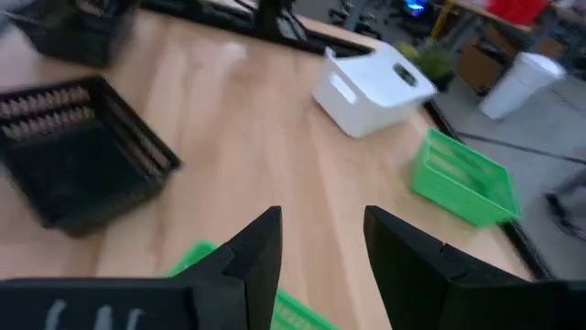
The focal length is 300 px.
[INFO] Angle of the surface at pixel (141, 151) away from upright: 11°
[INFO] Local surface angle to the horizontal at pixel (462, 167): 75°
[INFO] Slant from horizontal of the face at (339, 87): 87°
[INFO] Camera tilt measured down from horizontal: 44°
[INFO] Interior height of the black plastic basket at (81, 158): 5 cm
